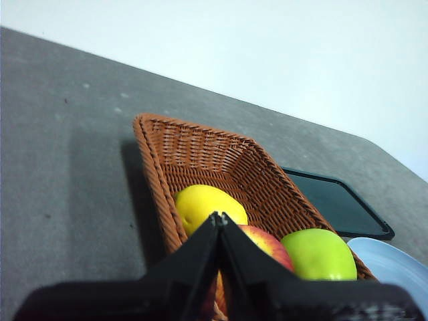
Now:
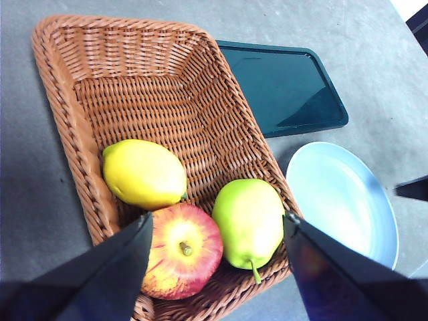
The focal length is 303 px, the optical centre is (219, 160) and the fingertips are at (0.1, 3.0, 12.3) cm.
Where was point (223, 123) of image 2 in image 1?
[273, 202]
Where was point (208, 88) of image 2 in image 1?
[257, 178]
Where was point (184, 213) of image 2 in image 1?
[252, 229]
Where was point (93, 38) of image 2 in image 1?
[171, 132]
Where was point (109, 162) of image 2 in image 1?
[181, 197]
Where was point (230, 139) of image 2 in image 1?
[281, 213]
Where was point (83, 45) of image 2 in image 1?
[163, 137]
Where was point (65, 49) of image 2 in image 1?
[150, 136]
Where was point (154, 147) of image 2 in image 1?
[221, 192]
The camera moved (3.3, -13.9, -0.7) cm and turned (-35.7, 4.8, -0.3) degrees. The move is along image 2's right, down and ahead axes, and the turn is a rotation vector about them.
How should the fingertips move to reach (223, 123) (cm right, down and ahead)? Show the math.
Same point in image 1: (273, 202)
Lens distortion: small
Corrected for the turn = (273, 202) rotated by (35.7, -4.8, 0.3) degrees = (251, 1)
Parallax in y = 1 - 123 = -122 px
Pixels from centre = 1 - 160 = -159 px
Depth = (focal length * move down - pixels from centre * move ahead) / parallax = (303 * (-13.9) - (-159) * (-0.7)) / (-122) = (-4211.7 - 111.3) / (-122) = -4323 / (-122) = 35.4 cm
Right of the camera = (x - centre x) * depth / focal length = (223 - 219) * 35.4 / 303 = 0.5 cm
Down from the camera = (y - centre y) * depth / focal length = (123 - 160) * 35.4 / 303 = -4.3 cm
From the fingertips = (right, down, depth) - fingertips = (0.5, -4.3, 35.4) - (0.1, 3.0, 12.3) = (0.4, -7.3, 23.1) cm
Between the fingers? no
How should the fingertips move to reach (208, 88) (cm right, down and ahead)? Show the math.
Same point in image 1: (257, 178)
Lens distortion: small
Corrected for the turn = (257, 178) rotated by (35.7, -4.8, 0.3) degrees = (235, -31)
Parallax in y = -31 - 88 = -119 px
Pixels from centre = -31 - 160 = -191 px
Depth = (focal length * move down - pixels from centre * move ahead) / parallax = (303 * (-13.9) - (-191) * (-0.7)) / (-119) = (-4211.7 - 133.7) / (-119) = -4345.4 / (-119) = 36.5 cm
Right of the camera = (x - centre x) * depth / focal length = (208 - 219) * 36.5 / 303 = -1.3 cm
Down from the camera = (y - centre y) * depth / focal length = (88 - 160) * 36.5 / 303 = -8.7 cm
From the fingertips = (right, down, depth) - fingertips = (-1.3, -8.7, 36.5) - (0.1, 3.0, 12.3) = (-1.4, -11.7, 24.2) cm
Between the fingers? no
